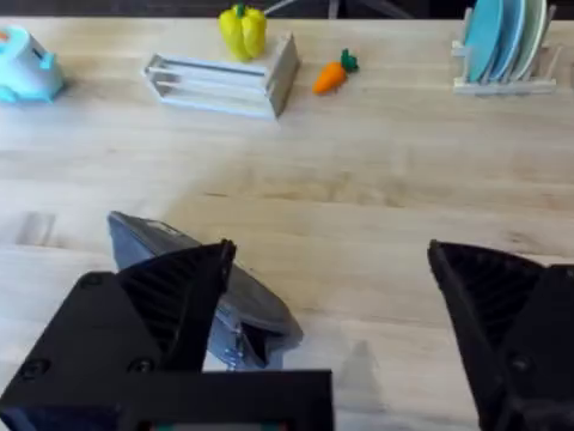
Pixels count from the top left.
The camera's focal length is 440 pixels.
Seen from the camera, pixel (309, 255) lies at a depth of 0.51 meters.
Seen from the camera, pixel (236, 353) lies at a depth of 0.42 meters.
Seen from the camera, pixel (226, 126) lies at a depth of 0.62 meters.
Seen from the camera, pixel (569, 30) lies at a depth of 0.57 meters.
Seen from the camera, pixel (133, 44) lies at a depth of 0.73 meters.
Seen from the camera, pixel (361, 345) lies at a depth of 0.46 meters.
